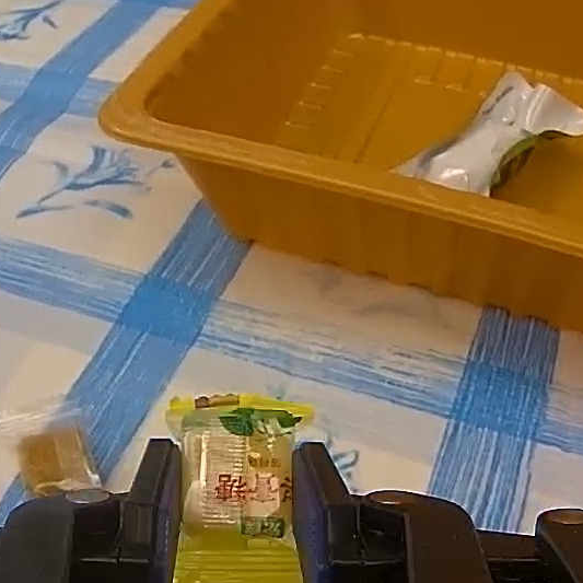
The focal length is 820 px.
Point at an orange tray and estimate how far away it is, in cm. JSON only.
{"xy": [457, 263], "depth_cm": 26.0}
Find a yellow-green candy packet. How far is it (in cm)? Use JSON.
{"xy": [244, 440], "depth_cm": 14.5}
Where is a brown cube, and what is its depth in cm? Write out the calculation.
Pixel: (53, 456)
Edges: (15, 463), (86, 439)
Size in pixels = sqrt((86 - 15)^2 + (463 - 439)^2) = 75 px
Actual size: about 2.2 cm
Depth = focal length * actual size / size in pixels = 820 * 2.2 / 75 = 24.1 cm
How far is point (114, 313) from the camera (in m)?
0.28
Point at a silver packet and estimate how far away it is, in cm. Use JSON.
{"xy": [496, 137], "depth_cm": 30.3}
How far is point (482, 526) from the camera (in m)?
0.22
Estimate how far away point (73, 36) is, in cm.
42.8
